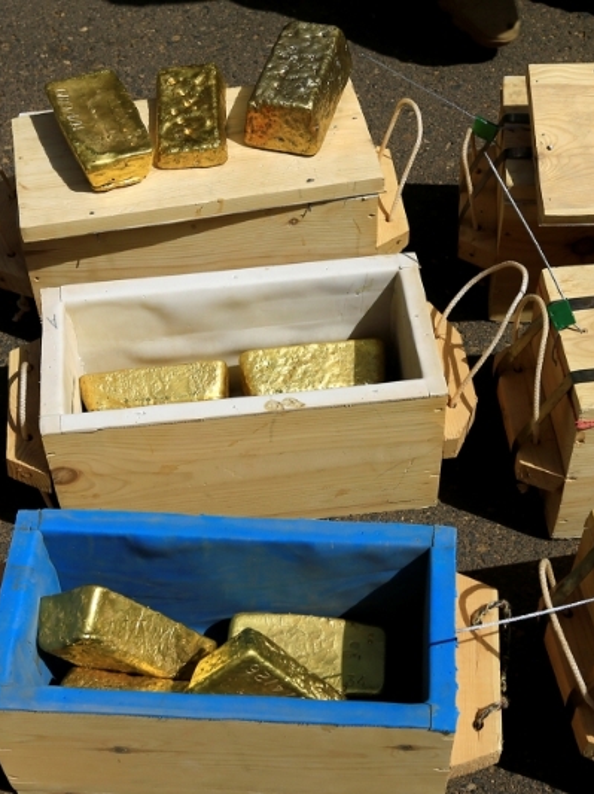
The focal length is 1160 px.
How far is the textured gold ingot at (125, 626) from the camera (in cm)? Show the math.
Edge pixels: (38, 618), (215, 645)
True size ≈ 39.2 cm
Size in pixels = √((215 - 38)² + (645 - 618)²) = 179 px
Distance = focal length · true size / size in pixels = 1160 · 39.2 / 179 = 254.0 cm
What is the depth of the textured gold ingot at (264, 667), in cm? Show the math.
Edge pixels: (187, 687), (343, 695)
True size ≈ 33.4 cm
Size in pixels = √((343 - 187)² + (695 - 687)²) = 156 px
Distance = focal length · true size / size in pixels = 1160 · 33.4 / 156 = 248.4 cm
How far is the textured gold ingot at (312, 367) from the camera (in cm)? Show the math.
Edge pixels: (242, 374), (384, 359)
True size ≈ 38.7 cm
Size in pixels = √((384 - 242)² + (374 - 359)²) = 143 px
Distance = focal length · true size / size in pixels = 1160 · 38.7 / 143 = 313.9 cm
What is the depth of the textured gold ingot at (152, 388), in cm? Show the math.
Edge pixels: (79, 393), (227, 378)
True size ≈ 39.3 cm
Size in pixels = √((227 - 79)² + (393 - 378)²) = 149 px
Distance = focal length · true size / size in pixels = 1160 · 39.3 / 149 = 306.0 cm
